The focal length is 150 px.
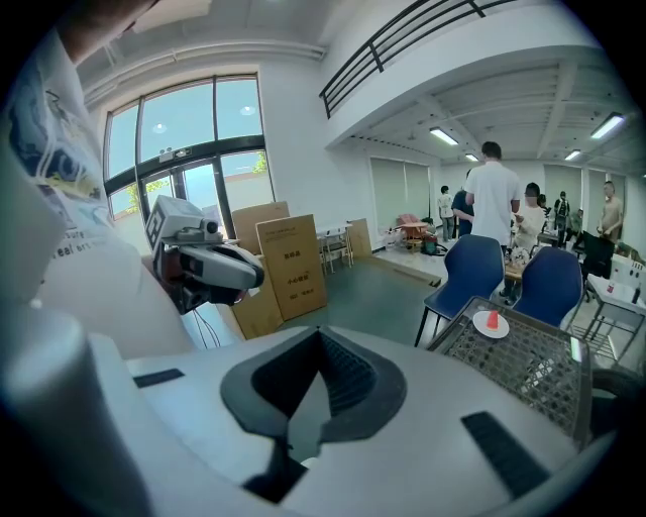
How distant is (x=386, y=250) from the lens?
3885mm

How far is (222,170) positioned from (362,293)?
3279mm

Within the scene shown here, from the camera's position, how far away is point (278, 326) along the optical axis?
1497mm

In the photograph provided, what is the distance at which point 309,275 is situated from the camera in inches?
63.65

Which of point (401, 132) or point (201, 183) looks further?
point (401, 132)

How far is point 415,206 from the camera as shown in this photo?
4586mm

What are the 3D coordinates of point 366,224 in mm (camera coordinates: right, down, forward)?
(1119, -823, 3793)

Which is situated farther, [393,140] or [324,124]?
[393,140]

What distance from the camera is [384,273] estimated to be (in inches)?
97.37

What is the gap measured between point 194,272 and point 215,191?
126.59 inches

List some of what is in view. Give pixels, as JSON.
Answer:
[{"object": "slice", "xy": [492, 319]}, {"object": "table", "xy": [524, 363]}]

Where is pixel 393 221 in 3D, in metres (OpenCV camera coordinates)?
(2.106, -1.057, 4.306)

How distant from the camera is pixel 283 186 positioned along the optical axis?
277.1cm

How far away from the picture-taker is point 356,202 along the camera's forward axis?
3.535m

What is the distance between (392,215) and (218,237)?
187.07 inches

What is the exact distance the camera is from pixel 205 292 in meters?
0.171

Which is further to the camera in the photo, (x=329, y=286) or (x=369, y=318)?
(x=329, y=286)

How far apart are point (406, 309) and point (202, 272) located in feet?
6.041
